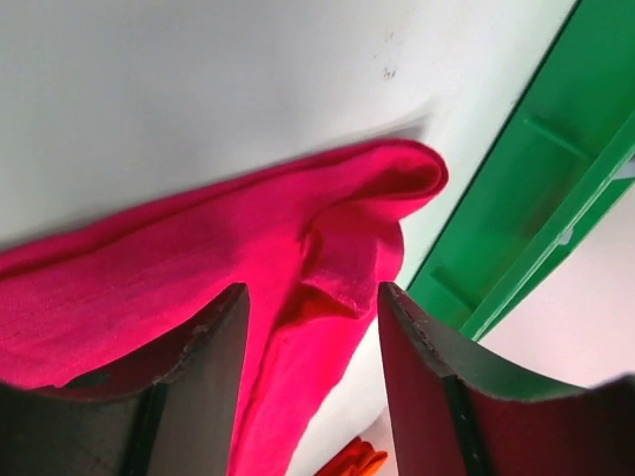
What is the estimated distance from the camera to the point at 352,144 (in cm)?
16.2

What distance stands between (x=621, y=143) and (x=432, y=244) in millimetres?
135

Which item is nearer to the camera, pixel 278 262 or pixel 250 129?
pixel 250 129

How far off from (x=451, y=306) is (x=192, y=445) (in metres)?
0.256

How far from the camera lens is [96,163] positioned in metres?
0.097

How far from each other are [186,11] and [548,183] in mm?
215

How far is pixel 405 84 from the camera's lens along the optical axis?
6.33 inches

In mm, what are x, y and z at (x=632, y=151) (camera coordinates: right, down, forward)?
(145, -40, 210)

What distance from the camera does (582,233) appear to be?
0.452 metres

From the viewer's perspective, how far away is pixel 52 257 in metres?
0.104

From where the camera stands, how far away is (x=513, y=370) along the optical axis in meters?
0.078

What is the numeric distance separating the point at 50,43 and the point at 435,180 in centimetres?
14.5

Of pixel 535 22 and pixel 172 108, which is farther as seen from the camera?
pixel 535 22

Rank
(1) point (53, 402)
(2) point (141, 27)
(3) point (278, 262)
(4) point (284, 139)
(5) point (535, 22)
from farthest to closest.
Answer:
1. (5) point (535, 22)
2. (3) point (278, 262)
3. (4) point (284, 139)
4. (2) point (141, 27)
5. (1) point (53, 402)

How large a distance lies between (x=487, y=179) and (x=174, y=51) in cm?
22.5

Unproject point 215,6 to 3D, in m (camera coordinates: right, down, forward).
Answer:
(-0.021, -0.047, 0.092)

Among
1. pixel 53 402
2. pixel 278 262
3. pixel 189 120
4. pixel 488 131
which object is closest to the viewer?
pixel 53 402

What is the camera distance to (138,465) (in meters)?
0.063

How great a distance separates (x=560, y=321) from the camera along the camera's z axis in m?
0.534

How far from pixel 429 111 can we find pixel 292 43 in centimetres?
9.0

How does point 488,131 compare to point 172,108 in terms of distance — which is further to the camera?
point 488,131

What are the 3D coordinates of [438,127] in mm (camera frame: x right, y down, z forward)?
(53, -49, 203)

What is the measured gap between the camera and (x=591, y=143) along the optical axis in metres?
0.222
